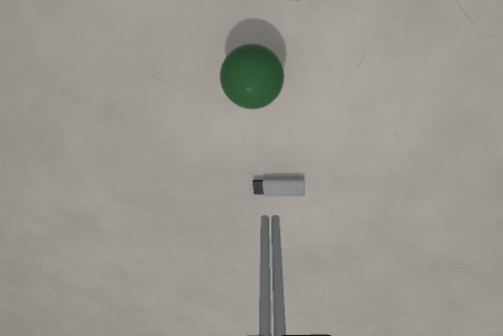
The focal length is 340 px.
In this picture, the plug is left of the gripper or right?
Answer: right
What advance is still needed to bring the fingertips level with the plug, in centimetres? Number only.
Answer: 13.8
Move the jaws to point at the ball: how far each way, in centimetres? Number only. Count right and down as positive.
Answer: (-1.0, -2.8)
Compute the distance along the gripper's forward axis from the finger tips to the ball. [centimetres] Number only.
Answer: 10.4
